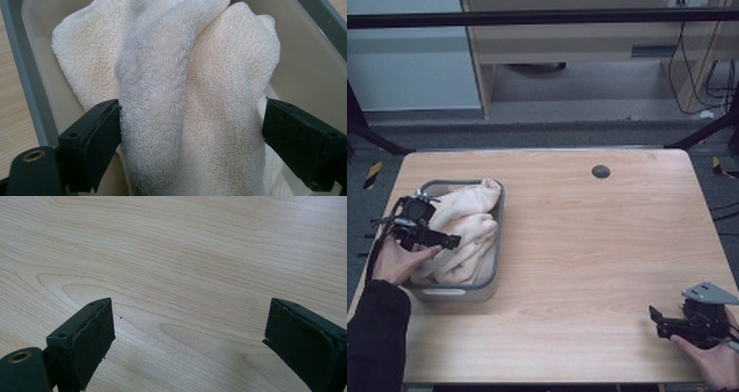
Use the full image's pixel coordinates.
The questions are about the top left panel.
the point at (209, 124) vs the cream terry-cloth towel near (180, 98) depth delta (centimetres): 3
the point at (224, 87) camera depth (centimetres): 11
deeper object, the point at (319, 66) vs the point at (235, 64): point at (319, 66)
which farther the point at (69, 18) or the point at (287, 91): point at (287, 91)
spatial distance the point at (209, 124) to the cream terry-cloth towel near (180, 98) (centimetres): 4
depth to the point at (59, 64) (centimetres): 13
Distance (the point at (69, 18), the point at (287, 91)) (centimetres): 20
